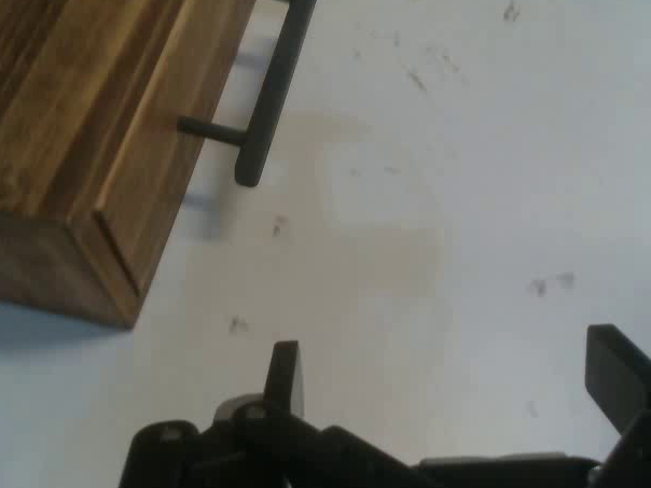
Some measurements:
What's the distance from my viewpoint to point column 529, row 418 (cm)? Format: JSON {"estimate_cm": 39}
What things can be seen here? Wooden drawer unit, dark bar handle, scuffed white surface, black gripper
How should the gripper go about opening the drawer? Close the jaws around the dark bar and pull it gently straight out from the wooden front.
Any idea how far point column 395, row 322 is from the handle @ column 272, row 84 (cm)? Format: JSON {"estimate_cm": 17}
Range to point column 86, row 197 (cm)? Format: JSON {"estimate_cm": 29}
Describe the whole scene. A brown wooden piece of furniture with a dark bar on its front sits at the upper left on a pale surface. The surface has scattered brownish scuffs and a faint tan patch. Black gripper fingers reach in from the bottom, with nothing held between them.
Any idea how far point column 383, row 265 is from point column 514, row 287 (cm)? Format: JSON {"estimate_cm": 9}
